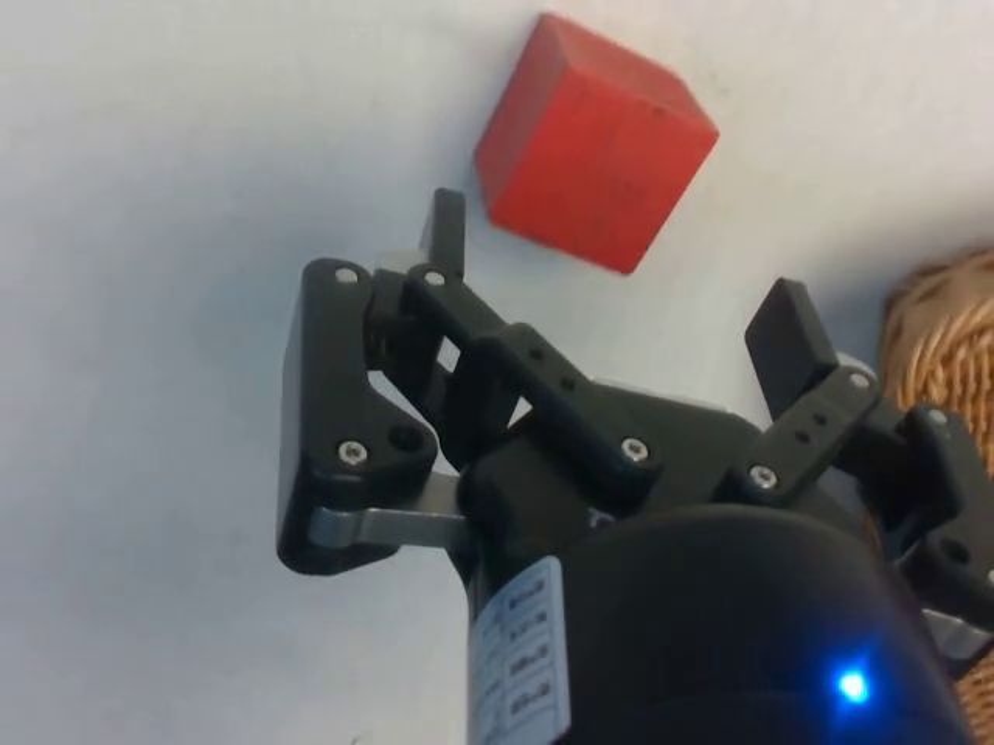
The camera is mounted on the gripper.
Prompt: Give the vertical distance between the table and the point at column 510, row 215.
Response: It's 52 millimetres up.

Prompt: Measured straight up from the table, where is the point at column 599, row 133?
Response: Its height is 53 millimetres.

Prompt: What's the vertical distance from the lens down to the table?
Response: The camera is at 292 millimetres.

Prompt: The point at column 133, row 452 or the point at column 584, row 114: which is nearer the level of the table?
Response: It's the point at column 133, row 452.

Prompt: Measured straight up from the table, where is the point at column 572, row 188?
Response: Its height is 53 millimetres.

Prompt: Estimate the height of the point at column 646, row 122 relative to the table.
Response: Its height is 53 millimetres.

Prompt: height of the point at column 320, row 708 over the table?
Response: Its height is 0 millimetres.

